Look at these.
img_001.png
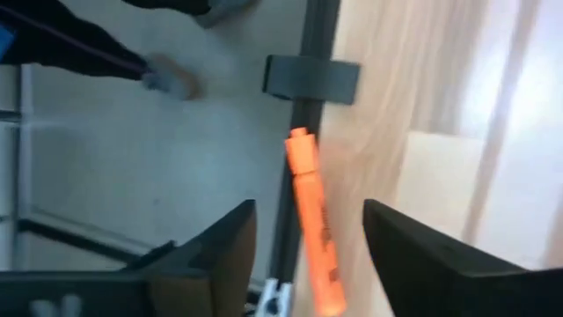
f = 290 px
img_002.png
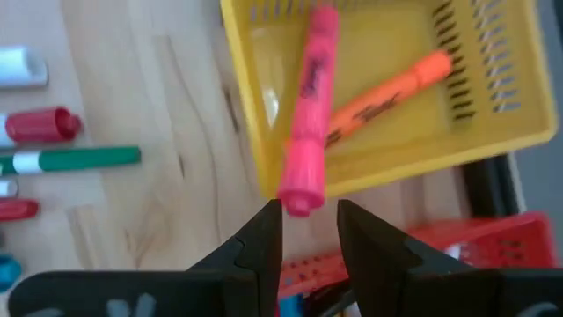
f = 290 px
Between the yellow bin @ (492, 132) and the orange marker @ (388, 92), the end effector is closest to the orange marker.
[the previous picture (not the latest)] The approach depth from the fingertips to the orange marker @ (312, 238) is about 2 inches.
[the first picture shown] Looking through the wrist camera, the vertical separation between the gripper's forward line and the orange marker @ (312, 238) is 2 inches down.
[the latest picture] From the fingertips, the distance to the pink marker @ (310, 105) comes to 2 inches.
